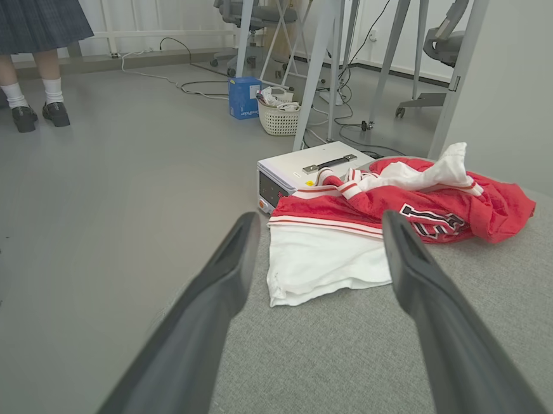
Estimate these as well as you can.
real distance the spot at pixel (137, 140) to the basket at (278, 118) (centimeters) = 64.5
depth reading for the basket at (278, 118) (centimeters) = 142.2
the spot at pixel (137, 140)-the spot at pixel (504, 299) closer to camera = spot at pixel (504, 299)
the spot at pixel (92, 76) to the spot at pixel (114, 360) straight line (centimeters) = 253.5
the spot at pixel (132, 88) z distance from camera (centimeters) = 216.0
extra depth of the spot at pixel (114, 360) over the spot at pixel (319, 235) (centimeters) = 28.8
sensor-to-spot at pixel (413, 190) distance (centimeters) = 31.4
